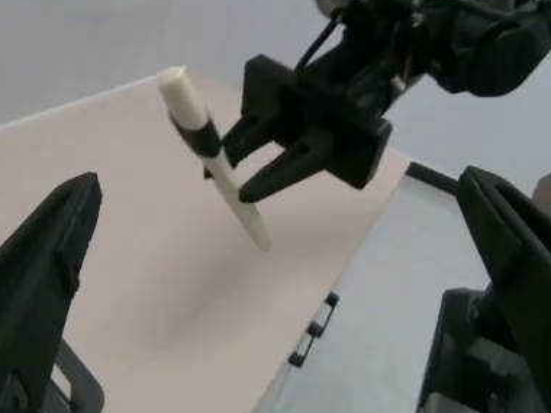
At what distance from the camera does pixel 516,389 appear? 476 mm
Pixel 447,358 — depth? 496 mm
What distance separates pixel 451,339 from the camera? 511 mm
